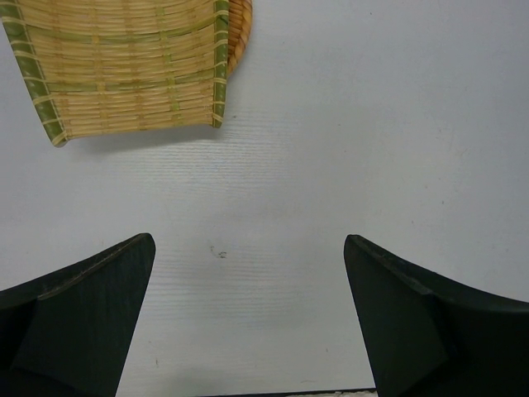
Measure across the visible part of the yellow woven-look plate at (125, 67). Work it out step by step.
Actual size ~ 14.5 cm
Opposite edges: (21, 73), (228, 73)
Apparent size = 228 - 21 = 207 px
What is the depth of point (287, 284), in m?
0.311
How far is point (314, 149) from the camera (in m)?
0.311
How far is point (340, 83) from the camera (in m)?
0.312
